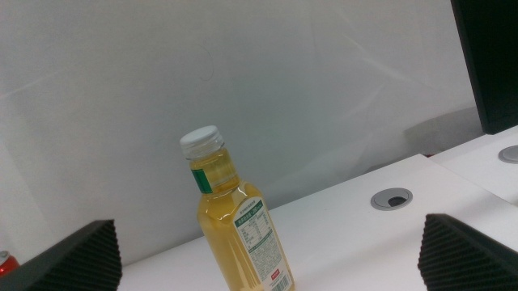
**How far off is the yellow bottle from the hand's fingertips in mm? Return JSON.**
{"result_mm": 234}

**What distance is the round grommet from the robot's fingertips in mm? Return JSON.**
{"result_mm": 429}

